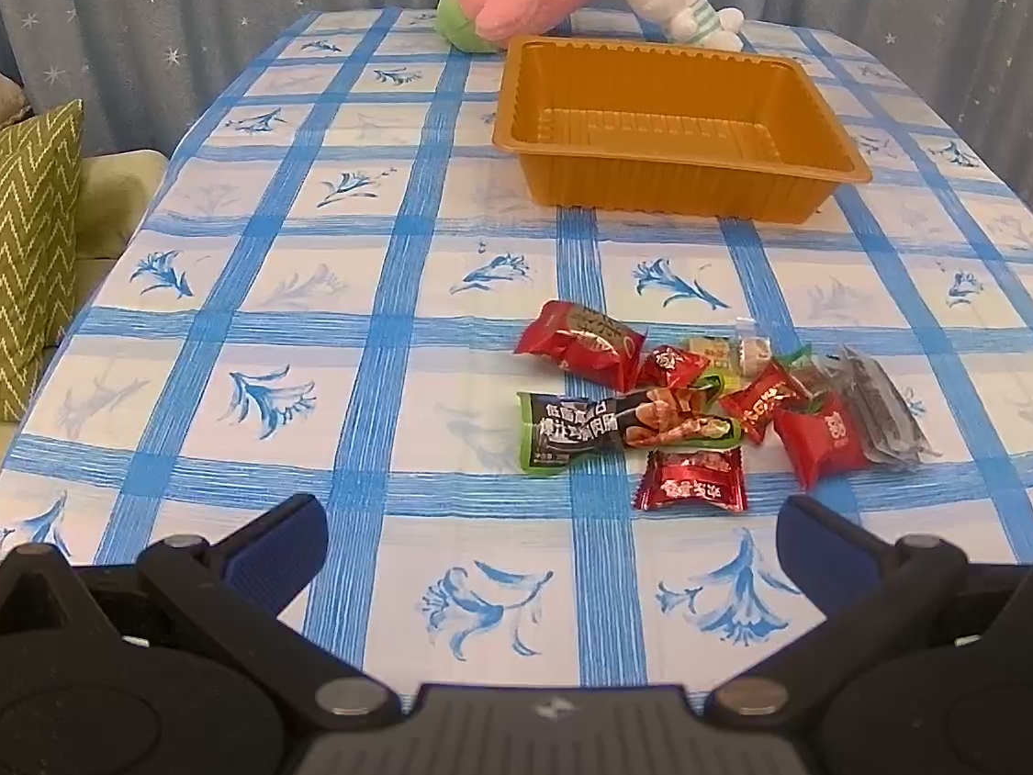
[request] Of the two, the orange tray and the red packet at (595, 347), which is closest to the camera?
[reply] red packet
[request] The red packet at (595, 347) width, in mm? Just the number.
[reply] 36
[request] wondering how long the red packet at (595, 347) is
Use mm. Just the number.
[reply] 62
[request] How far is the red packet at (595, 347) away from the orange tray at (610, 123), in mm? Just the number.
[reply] 310
